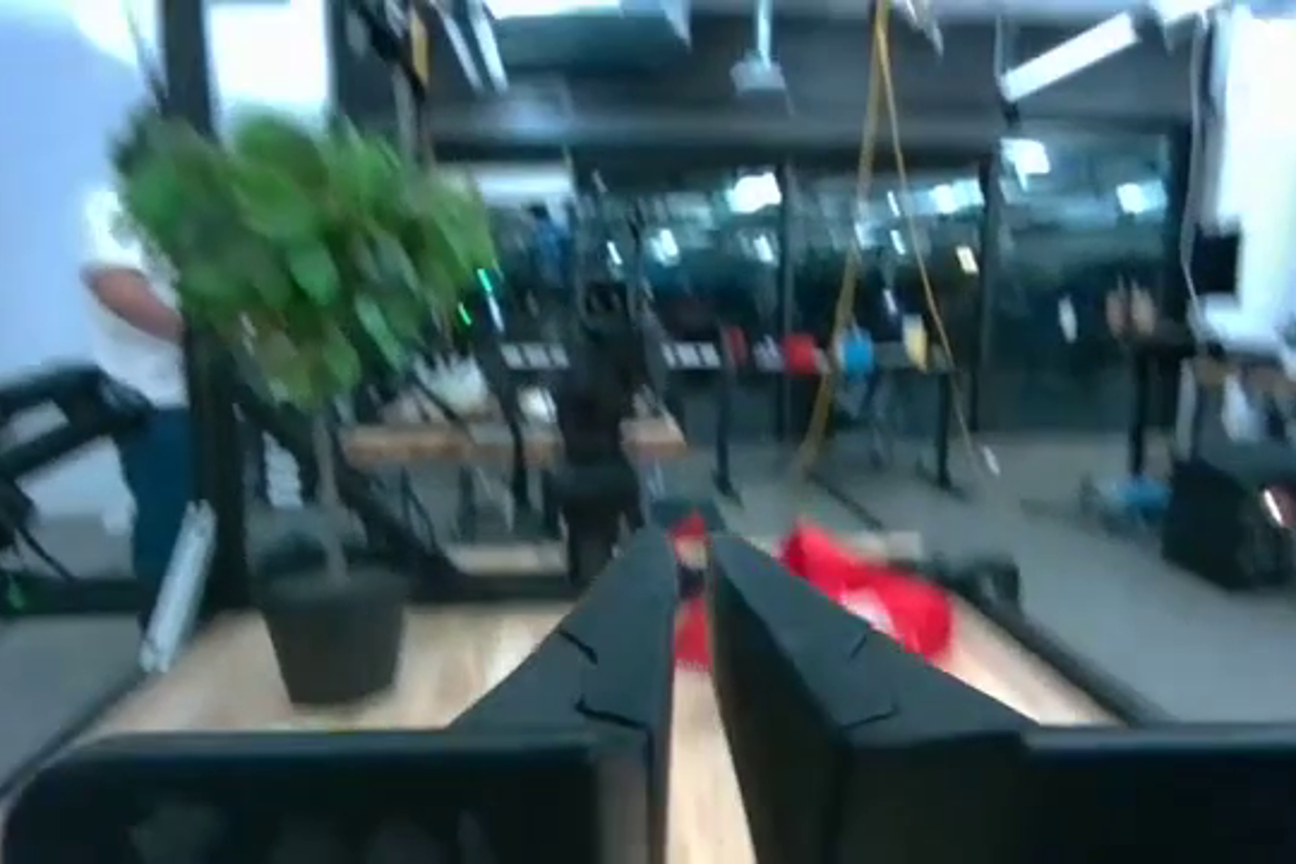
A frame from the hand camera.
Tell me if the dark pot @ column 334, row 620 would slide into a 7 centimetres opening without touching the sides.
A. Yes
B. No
B. No
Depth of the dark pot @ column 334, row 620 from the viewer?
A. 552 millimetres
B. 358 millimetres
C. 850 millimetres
A. 552 millimetres
